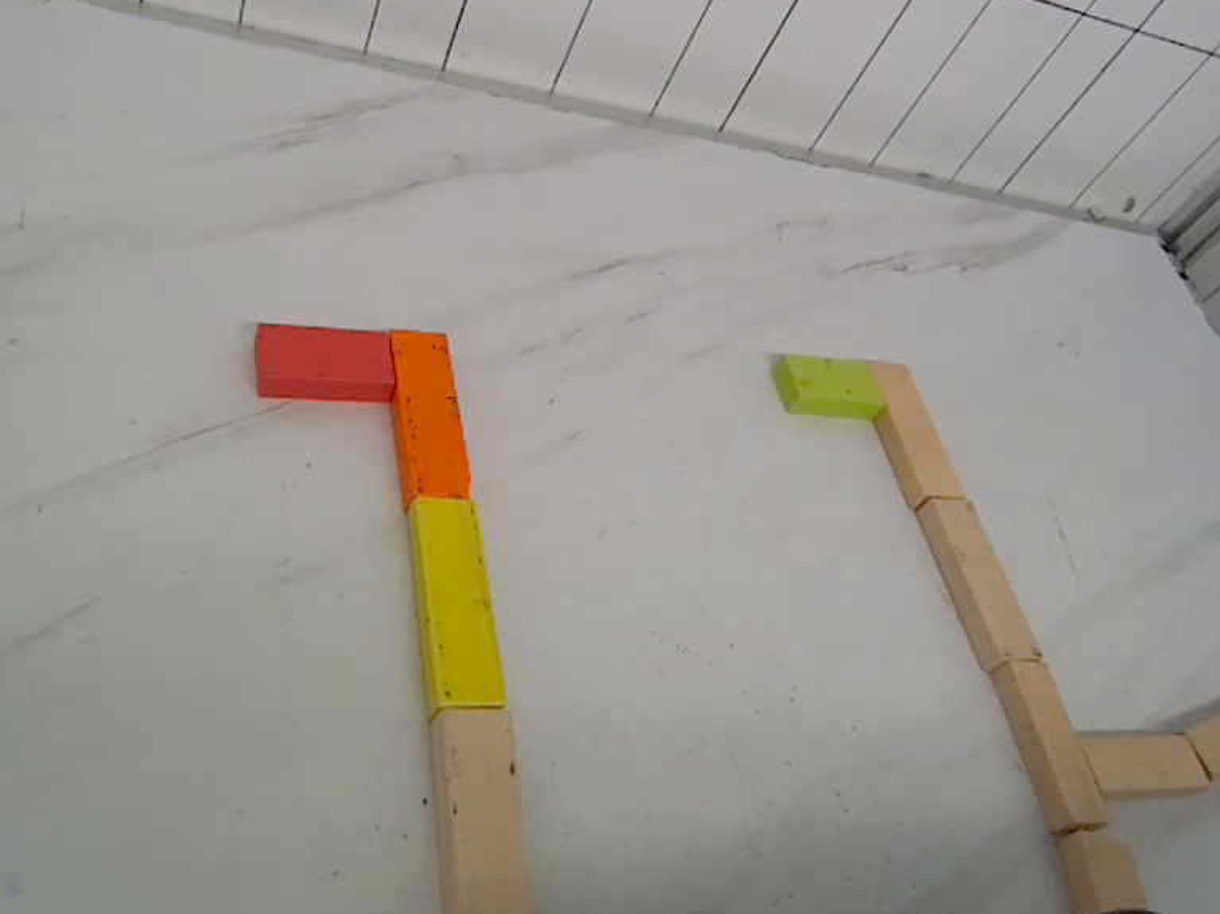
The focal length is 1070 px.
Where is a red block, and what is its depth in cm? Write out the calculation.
Pixel: (325, 366)
Edges: (256, 360), (394, 367)
Size in pixels = √((394 - 256)² + (367 - 360)²) = 138 px
Physical size ≈ 6.1 cm
Distance = focal length × physical size / size in pixels = 1070 × 6.1 / 138 = 47.3 cm
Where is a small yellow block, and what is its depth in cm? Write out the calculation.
Pixel: (442, 518)
Edges: (438, 498), (468, 706)
Size in pixels = √((468 - 438)² + (706 - 498)²) = 210 px
Physical size ≈ 8.2 cm
Distance = focal length × physical size / size in pixels = 1070 × 8.2 / 210 = 41.8 cm
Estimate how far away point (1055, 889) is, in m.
0.48
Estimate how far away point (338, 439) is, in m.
0.47
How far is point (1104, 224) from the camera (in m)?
0.87
